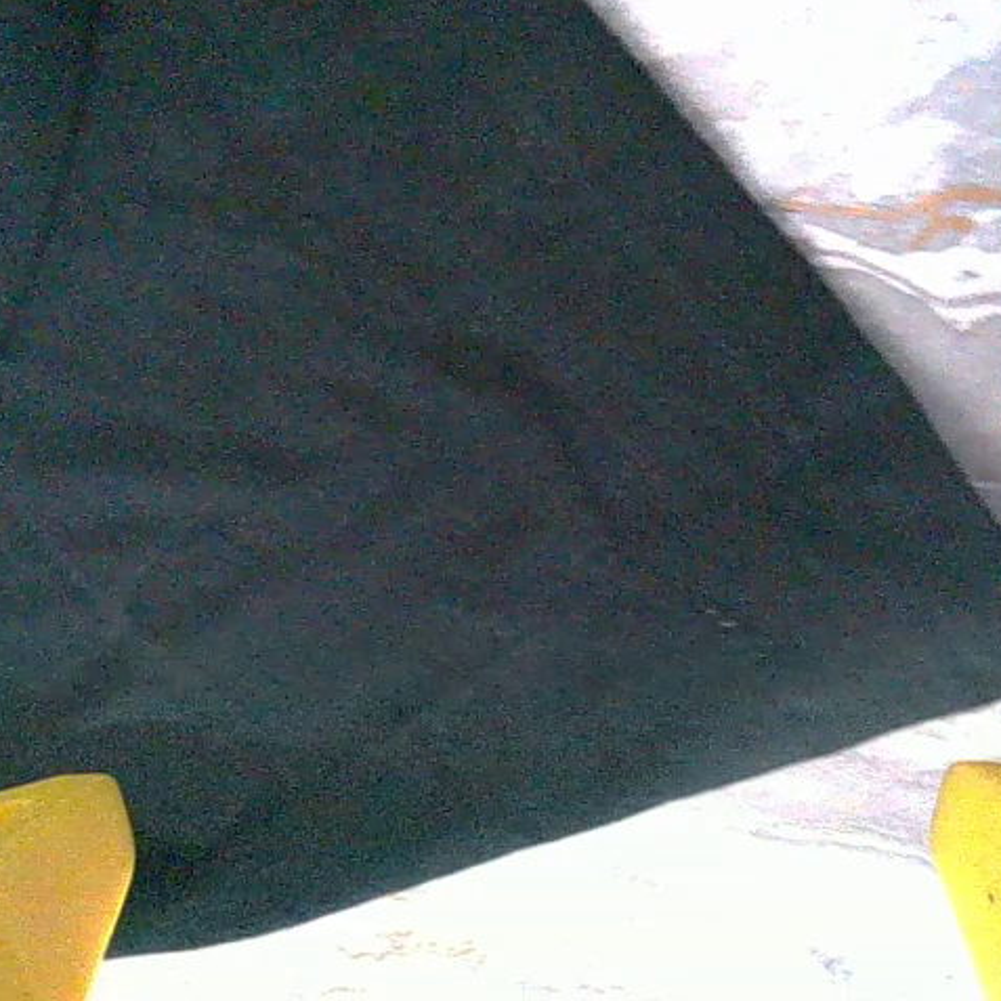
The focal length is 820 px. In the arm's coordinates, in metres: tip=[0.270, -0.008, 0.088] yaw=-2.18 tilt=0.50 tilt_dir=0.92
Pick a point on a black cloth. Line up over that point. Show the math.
Black cloth: at (378, 464)
Where the gripper would land: (723, 536)
Error right in the picture ≈ -0.080 m
Error up in the picture ≈ 0.001 m
Picture right, in the arm's axes = (cos(yaw), sin(yaw)) = (cos(-2.18), sin(-2.18)) = (-0.572, -0.820)
Picture up, in the arm's axes = (-sin(yaw), cos(yaw)) = (0.820, -0.572)
Move = error right × picture right + error up × picture up = -0.080 × (-0.572, -0.820) + 0.001 × (0.820, -0.572) = (0.047, 0.065) m
Goal = tip + move = (0.270, -0.008) + (0.047, 0.065) = (0.317, 0.057) m
Length of the move = √(0.047² + 0.065²) = 0.080 m
Lined up before the move (within 0.02 m)? 0.080 ≥ 0.02, so no
